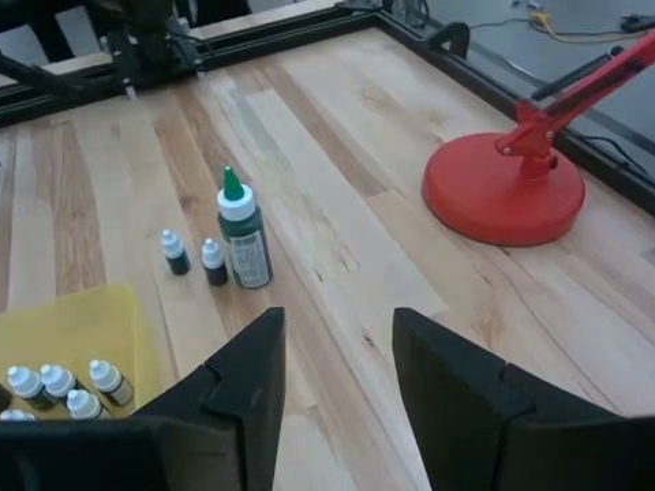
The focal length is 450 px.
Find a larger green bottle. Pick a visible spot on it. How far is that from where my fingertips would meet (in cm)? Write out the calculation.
Where the fingertips would meet: pixel (340, 323), depth ≈ 10.9 cm
Larger green bottle: pixel (239, 217), depth ≈ 33.3 cm
Forward = object depth − fingertip depth = 33.3 − 10.9 = 22.4 cm
Right of the fingertips ≈ -5.4 cm
Down from the fingertips ≈ -4.1 cm
Straight-line distance = √(forward² + right² + down²) = √(22.4² + (-5.4)² + (-4.1)²) = 23.4 cm
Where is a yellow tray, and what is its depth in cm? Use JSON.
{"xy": [92, 326], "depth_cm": 33.3}
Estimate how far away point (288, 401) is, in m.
0.32
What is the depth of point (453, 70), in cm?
60.7
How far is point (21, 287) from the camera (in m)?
0.42
